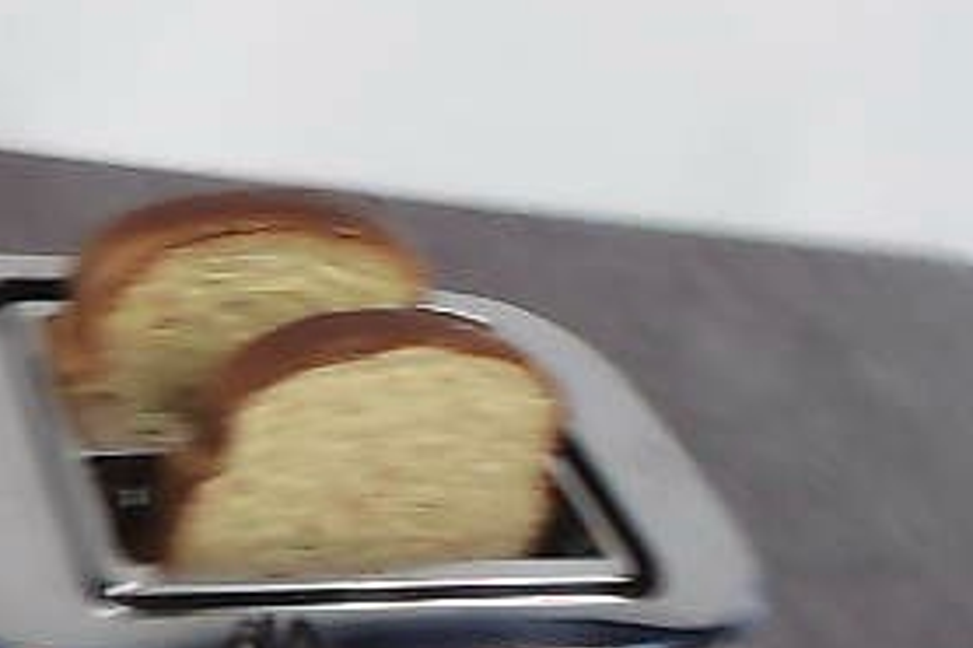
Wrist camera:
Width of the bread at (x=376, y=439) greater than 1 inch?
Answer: Yes
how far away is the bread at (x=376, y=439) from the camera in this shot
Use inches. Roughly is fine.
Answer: 15
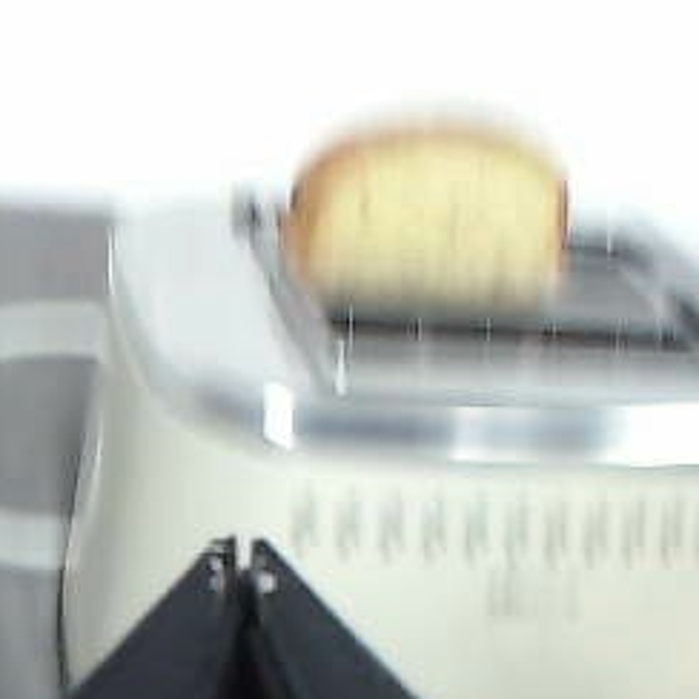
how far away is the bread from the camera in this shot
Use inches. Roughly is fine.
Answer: 18
